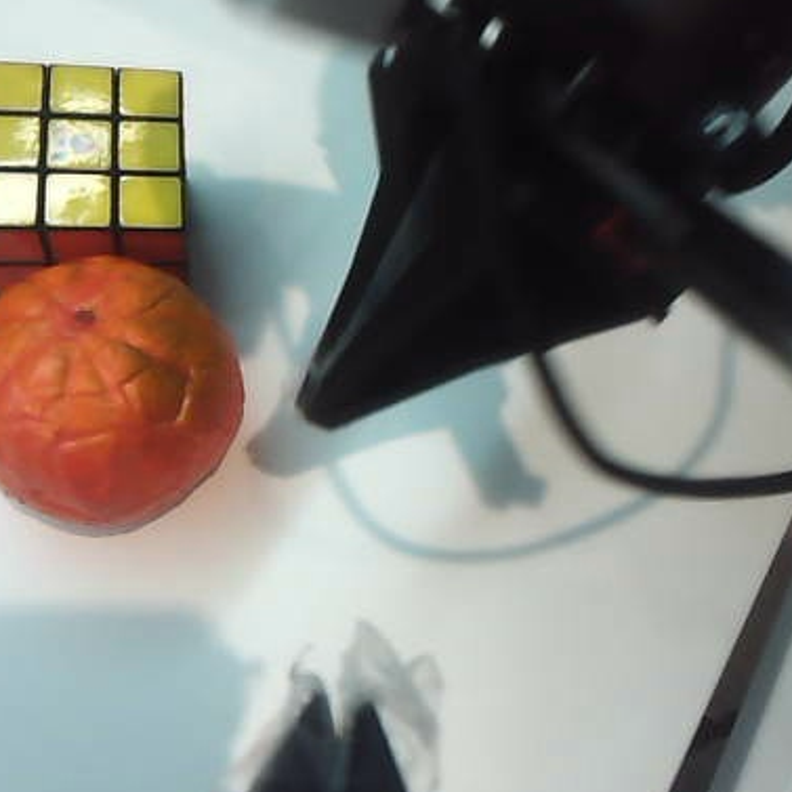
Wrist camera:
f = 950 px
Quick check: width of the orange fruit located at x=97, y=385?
Approximately 7.0 centimetres.
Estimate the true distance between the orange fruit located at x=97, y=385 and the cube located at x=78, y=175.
Approximately 6.9 centimetres.
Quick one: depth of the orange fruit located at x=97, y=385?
Approximately 23.3 centimetres.
